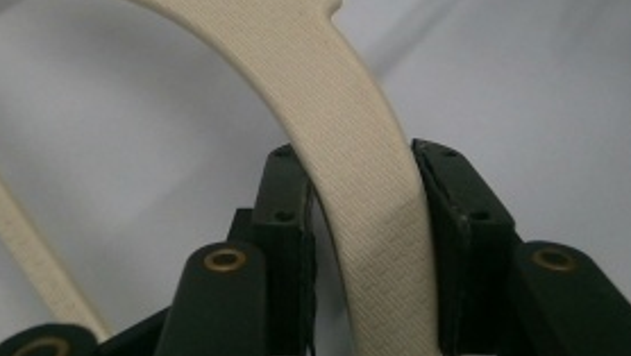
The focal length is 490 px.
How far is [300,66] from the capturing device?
8.1 cm

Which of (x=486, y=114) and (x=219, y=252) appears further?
(x=486, y=114)

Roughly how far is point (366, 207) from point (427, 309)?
0.063ft

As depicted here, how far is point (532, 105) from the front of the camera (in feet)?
0.430

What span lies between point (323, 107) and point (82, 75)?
7.1cm

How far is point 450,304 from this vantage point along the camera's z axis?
7.6 centimetres

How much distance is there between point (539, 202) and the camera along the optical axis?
4.75 inches

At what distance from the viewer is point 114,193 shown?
0.109m

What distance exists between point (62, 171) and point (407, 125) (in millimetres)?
82

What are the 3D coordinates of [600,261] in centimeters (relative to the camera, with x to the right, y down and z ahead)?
(6.7, 2.0, 11.7)

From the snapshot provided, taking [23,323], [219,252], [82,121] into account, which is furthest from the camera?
[82,121]

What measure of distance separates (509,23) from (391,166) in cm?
8.5

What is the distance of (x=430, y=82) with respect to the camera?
0.427ft

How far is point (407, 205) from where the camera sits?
0.081 m

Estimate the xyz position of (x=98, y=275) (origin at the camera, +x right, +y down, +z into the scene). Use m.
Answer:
(-0.045, 0.020, 0.102)

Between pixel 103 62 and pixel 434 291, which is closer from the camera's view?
pixel 434 291

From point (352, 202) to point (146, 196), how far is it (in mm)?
53

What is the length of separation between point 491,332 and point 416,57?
0.080 meters

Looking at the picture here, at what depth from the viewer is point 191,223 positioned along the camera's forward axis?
0.109m

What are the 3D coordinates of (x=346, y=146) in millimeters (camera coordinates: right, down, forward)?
(5, -5, 81)

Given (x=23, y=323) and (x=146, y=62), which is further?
(x=146, y=62)

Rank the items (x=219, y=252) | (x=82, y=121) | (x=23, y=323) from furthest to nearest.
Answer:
(x=82, y=121) → (x=23, y=323) → (x=219, y=252)

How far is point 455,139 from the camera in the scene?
0.125 meters
